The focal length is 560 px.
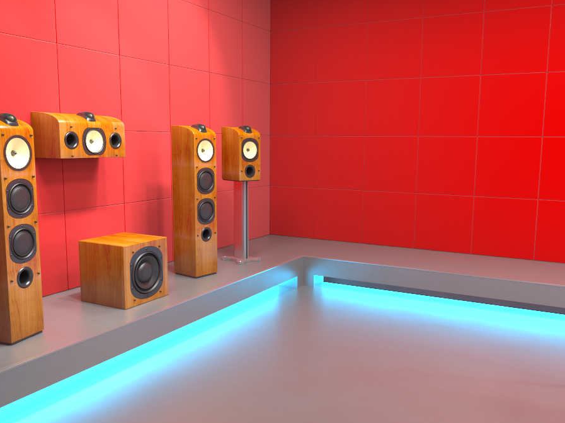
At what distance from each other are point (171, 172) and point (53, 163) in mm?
1070

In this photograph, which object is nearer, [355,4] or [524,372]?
[524,372]

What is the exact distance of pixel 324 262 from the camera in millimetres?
4542

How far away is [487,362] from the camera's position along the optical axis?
3024 mm

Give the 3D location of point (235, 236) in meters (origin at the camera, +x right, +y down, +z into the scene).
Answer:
(-0.37, 0.20, 4.44)

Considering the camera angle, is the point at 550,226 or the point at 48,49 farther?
the point at 550,226

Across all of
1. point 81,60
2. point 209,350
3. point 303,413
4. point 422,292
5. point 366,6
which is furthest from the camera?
point 366,6

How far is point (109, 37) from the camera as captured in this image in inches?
146

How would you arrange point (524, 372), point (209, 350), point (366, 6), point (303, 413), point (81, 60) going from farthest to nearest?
point (366, 6) > point (81, 60) > point (209, 350) > point (524, 372) > point (303, 413)

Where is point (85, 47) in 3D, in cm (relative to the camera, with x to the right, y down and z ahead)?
(-123, -103, 354)

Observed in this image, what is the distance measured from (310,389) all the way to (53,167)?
79.1 inches

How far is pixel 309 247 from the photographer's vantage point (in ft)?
16.4

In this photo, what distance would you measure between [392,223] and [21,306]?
3.31 metres

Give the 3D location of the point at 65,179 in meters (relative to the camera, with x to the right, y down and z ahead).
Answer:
(-1.33, -0.20, 3.47)

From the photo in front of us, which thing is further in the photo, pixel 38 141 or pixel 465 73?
pixel 465 73

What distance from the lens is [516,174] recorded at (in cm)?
450

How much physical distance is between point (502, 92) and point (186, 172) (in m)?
2.63

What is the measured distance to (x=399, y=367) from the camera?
2.96 meters

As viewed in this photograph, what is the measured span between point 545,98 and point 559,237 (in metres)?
1.11

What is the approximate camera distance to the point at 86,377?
111 inches

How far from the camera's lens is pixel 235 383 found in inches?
109

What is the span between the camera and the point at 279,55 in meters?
5.44

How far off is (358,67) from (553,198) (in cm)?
202
